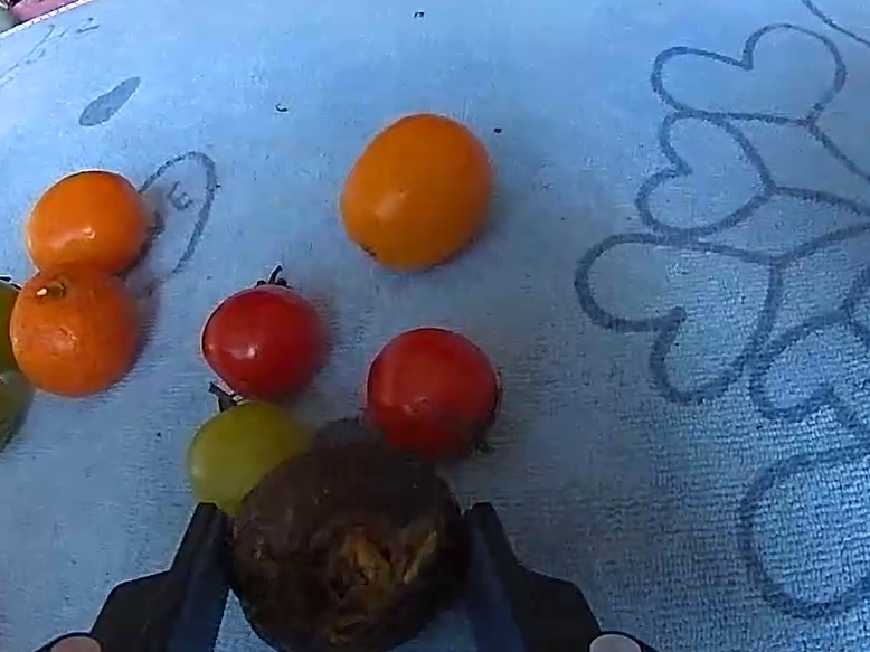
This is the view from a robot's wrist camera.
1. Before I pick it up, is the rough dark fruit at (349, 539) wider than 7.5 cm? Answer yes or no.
no
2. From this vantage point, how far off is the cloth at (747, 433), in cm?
12.1 cm
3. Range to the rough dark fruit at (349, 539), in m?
0.104 m
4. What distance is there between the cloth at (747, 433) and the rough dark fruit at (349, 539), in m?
0.084 m
